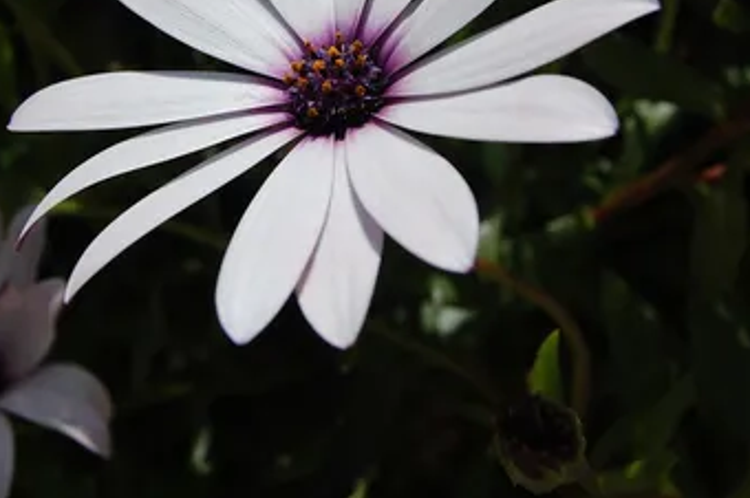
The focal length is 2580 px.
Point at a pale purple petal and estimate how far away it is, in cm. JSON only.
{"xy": [142, 100], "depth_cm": 25.8}
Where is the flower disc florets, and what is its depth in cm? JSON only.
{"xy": [334, 87], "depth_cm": 26.6}
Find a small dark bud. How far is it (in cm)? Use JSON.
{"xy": [541, 444], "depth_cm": 26.5}
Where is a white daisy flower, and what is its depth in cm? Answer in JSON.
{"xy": [336, 69], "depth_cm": 26.8}
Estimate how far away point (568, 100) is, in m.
0.23
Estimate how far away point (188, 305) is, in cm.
32.1
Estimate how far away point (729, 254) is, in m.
0.30
